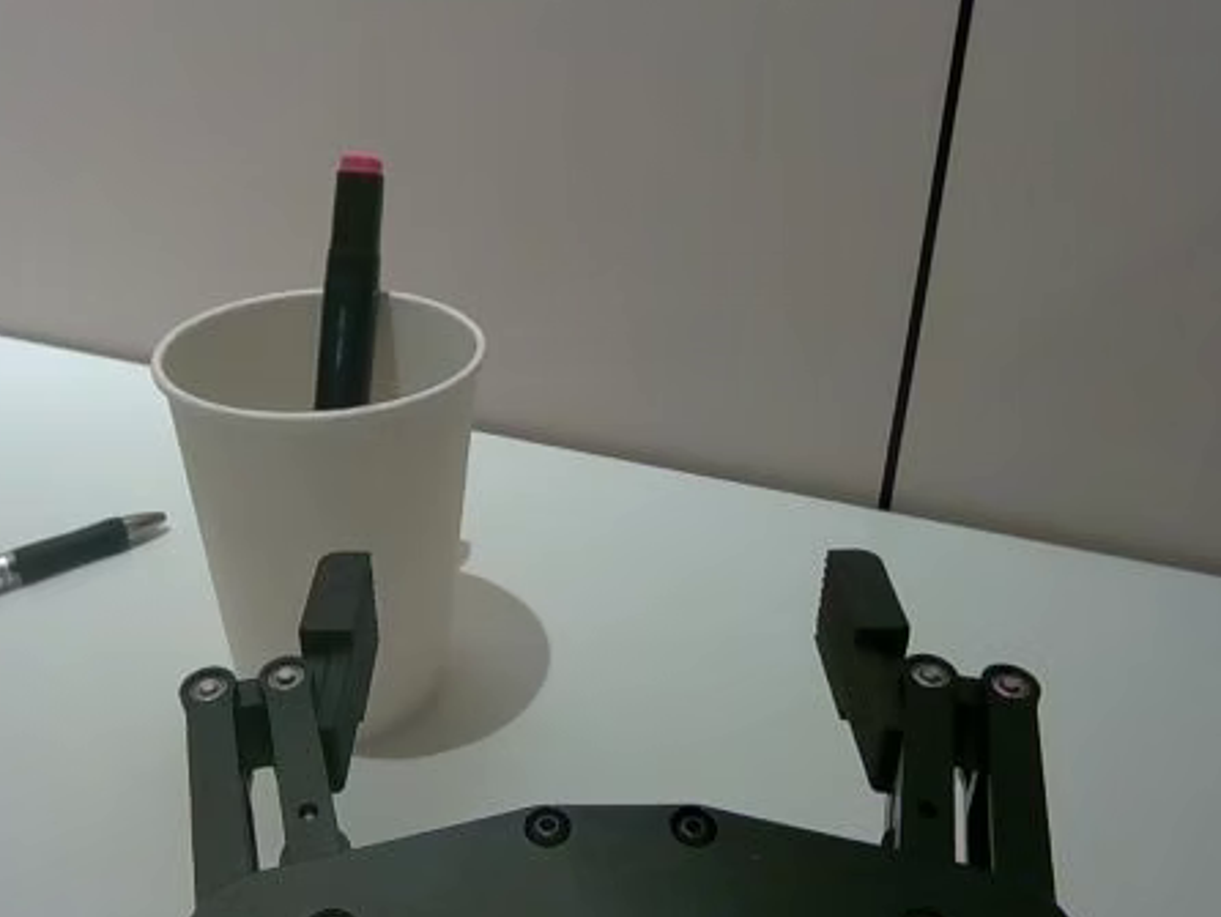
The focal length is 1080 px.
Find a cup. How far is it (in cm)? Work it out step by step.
Position in the image: (297, 483)
Opposite edges: (189, 489), (458, 521)
Apparent size = √((458 − 189)² + (521 − 489)²) = 271 px
Physical size ≈ 7.1 cm
Distance = focal length × physical size ÷ apparent size = 1080 × 7.1 ÷ 271 = 28.3 cm
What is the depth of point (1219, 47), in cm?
33.6
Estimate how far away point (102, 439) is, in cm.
47.9
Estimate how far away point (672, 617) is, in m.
0.365
